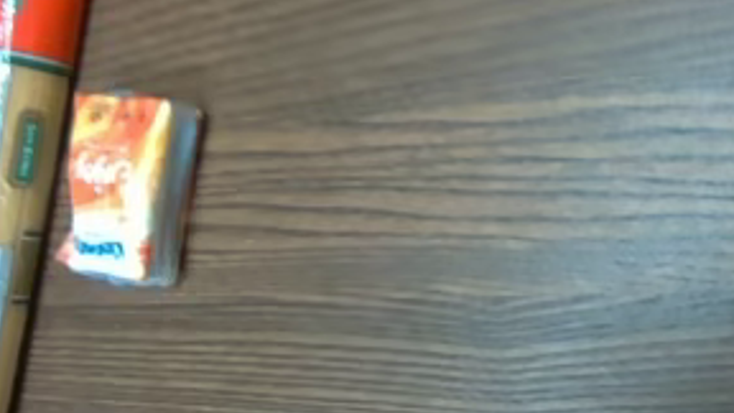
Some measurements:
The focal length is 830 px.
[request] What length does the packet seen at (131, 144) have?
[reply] 7.5 cm
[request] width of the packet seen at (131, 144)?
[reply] 4.7 cm
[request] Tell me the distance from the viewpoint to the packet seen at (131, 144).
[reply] 33.2 cm
